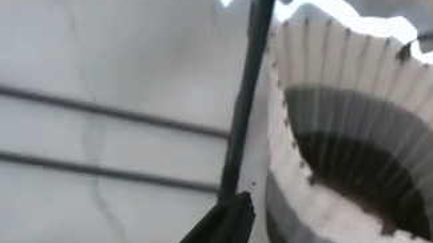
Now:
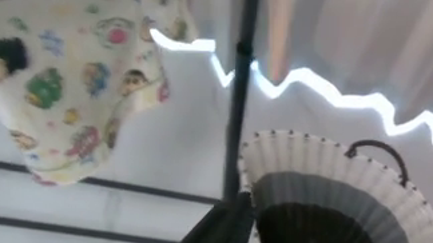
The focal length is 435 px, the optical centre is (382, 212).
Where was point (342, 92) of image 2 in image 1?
[361, 13]
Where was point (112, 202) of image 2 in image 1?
[94, 130]
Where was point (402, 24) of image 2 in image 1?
out of view
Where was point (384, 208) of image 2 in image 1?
out of view
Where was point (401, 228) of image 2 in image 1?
out of view
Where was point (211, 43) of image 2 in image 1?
out of view
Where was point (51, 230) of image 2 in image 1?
[16, 162]
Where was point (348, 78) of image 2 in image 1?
out of view
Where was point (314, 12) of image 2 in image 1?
out of view
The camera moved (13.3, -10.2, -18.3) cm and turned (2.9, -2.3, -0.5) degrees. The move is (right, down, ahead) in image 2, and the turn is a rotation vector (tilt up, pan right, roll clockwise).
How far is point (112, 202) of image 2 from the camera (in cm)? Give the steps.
Same point in image 1: (94, 130)
Lens distortion: small
Corrected for the turn = (94, 130) rotated by (-2.9, 2.3, 0.5) degrees = (121, 152)
Parallax in y = 152 - 202 = -50 px
Pixels from centre = 152 - 212 = -60 px
Depth = (focal length × move down - pixels from centre × move ahead) / parallax = (435 × (-10.2) - (-60) × (-18.3)) / (-50) = (-4437 - 1098) / (-50) = -5535 / (-50) = 110.7 cm
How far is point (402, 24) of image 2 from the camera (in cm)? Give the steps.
Same point in image 1: out of view, so can't triangulate
Estimated depth ≈ 124.6 cm
